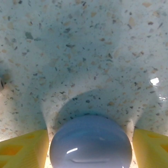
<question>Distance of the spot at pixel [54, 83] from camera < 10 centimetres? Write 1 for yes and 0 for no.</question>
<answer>1</answer>
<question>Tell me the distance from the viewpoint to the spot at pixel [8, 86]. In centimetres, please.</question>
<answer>Around 8.0 centimetres</answer>
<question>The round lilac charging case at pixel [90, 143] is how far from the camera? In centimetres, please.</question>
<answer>Around 6.9 centimetres</answer>
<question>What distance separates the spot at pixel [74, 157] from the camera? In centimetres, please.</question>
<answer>Around 7.2 centimetres</answer>
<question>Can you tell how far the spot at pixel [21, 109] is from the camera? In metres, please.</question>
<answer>Around 0.086 metres</answer>
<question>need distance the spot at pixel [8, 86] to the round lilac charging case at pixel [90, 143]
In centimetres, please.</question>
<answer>Around 5.7 centimetres</answer>
